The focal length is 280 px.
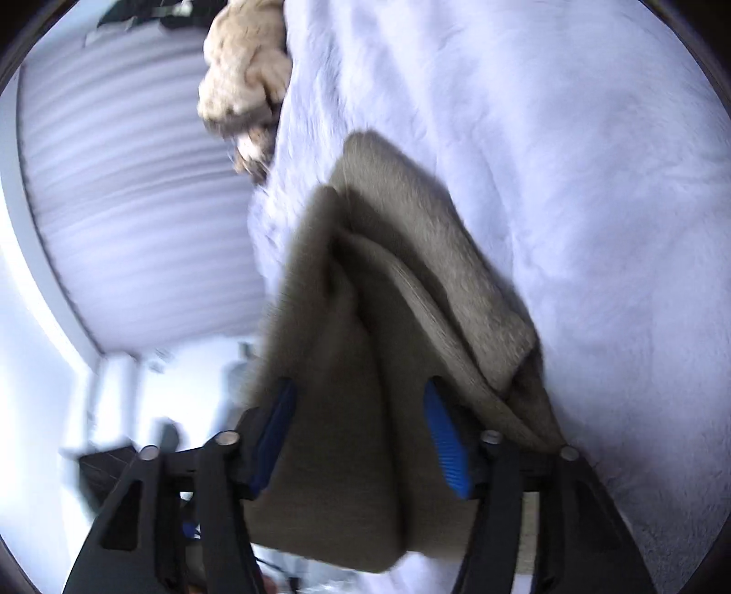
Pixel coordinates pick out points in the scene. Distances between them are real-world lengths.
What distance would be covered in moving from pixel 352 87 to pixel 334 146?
0.063 m

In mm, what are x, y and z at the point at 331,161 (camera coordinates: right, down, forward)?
(-23, -123, 208)

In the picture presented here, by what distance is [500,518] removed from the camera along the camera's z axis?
45 mm

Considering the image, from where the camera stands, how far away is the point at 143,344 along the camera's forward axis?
202.9 centimetres

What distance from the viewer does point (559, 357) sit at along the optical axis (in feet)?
0.215

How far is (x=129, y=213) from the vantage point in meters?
1.279

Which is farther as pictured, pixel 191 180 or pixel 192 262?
pixel 192 262

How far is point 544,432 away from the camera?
0.247 ft

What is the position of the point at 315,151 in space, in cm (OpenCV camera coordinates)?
(-4.0, -14.7, 22.7)

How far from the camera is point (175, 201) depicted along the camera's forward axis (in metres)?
1.406

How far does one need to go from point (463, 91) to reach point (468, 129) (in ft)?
0.044

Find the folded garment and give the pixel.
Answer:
(366, 347)

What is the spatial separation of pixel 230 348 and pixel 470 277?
2.553m

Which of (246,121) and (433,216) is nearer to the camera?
(433,216)

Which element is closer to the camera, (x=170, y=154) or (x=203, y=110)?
(x=203, y=110)

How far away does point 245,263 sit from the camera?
1.972 metres

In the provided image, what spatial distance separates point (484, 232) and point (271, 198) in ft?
1.997

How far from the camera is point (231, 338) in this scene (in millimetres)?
2414
